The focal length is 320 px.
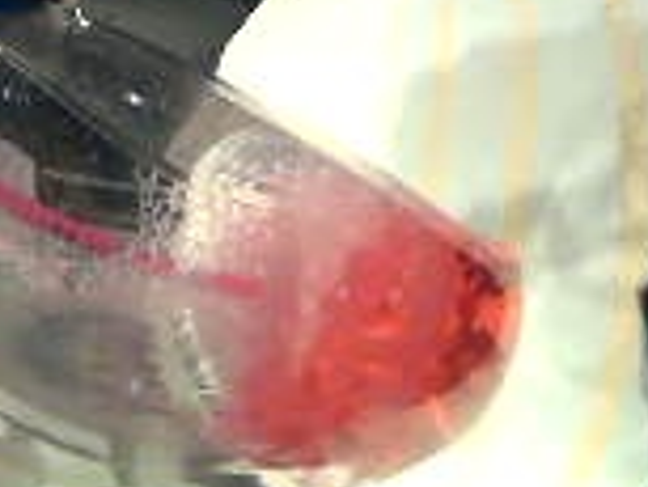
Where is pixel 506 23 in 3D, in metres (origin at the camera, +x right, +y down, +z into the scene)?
(0.124, -0.158, 0.172)

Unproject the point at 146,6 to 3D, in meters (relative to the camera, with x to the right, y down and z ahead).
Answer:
(-1.306, -1.584, 1.729)

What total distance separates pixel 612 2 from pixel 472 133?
0.424 ft

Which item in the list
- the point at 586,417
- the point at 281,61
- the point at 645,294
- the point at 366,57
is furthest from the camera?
the point at 281,61

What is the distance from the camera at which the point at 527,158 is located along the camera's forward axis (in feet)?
0.521

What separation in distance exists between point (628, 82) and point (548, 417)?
186 millimetres

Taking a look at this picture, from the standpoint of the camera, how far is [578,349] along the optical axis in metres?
0.125

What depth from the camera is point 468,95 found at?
0.198 metres

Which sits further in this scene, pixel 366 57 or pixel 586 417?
pixel 366 57

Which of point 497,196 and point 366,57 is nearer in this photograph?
point 497,196

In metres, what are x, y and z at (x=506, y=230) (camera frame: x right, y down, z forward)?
(0.106, -0.007, 0.168)

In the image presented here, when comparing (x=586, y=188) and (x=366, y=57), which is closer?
(x=586, y=188)

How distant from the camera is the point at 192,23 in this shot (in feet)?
6.383

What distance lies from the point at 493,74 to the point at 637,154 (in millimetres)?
112

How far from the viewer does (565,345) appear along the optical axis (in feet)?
0.429

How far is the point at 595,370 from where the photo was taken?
116mm

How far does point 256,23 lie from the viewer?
0.833 m

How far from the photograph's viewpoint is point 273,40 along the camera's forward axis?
0.629 metres

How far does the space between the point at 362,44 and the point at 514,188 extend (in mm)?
263

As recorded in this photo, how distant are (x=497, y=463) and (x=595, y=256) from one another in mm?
133

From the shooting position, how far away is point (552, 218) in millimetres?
144

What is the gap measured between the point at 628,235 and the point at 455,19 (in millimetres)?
216

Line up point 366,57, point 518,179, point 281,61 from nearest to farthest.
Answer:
point 518,179 < point 366,57 < point 281,61
